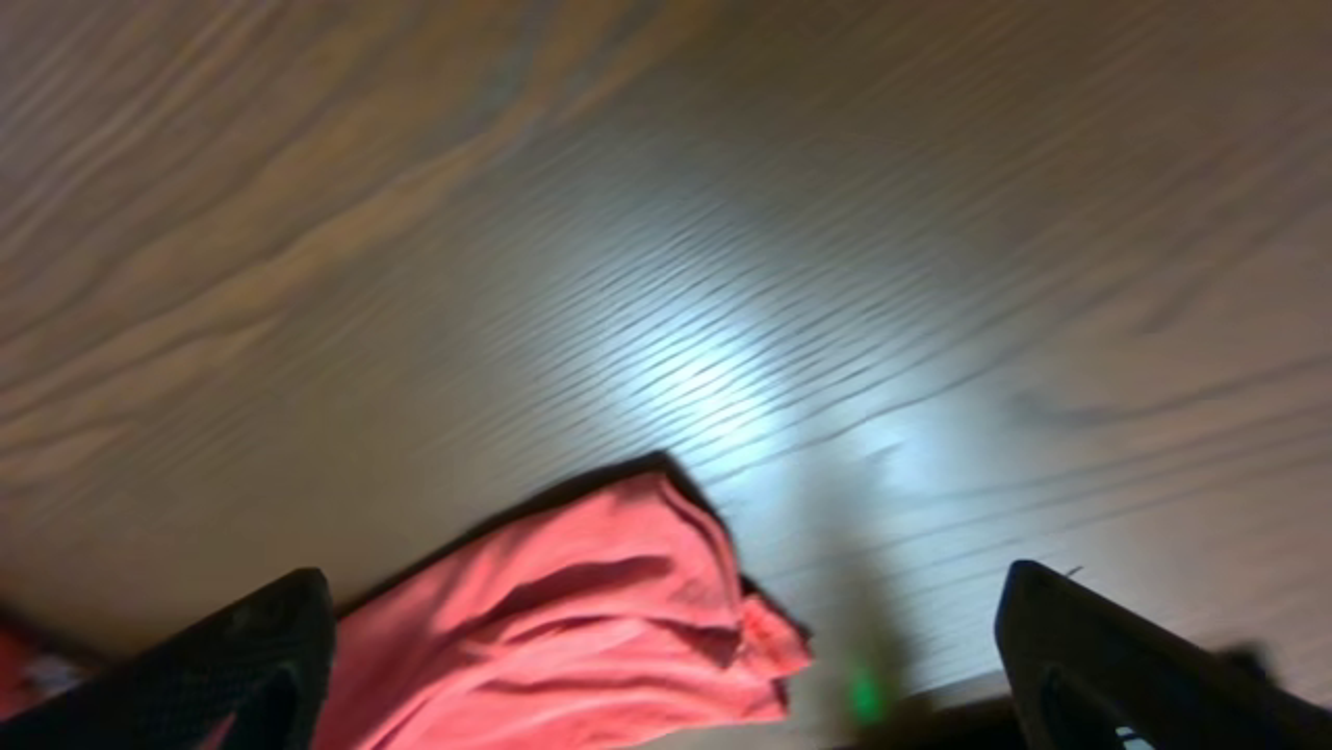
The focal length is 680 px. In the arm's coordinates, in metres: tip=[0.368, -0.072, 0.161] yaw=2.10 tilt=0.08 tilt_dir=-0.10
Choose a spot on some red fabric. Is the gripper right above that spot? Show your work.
Red fabric: at (575, 636)
Where the gripper would land: (683, 245)
Offset right in the image ≈ -0.052 m
Offset up in the image ≈ -0.205 m
Image right, in the arm's axes = (cos(yaw), sin(yaw)) = (cos(2.10), sin(2.10)) = (-0.505, 0.863)
Image up, in the arm's axes = (-sin(yaw), cos(yaw)) = (-0.863, -0.505)
Move = offset right × image right + offset up × image up = -0.052 × (-0.505, 0.863) + (-0.205) × (-0.863, -0.505) = (0.203, 0.059) m
Target = tip + move = (0.368, -0.072) + (0.203, 0.059) = (0.571, -0.013) m
Distance to move = √(0.203² + 0.059²) = 0.211 m
Lined up (within 0.02 m)? 0.211 ≥ 0.02, so no
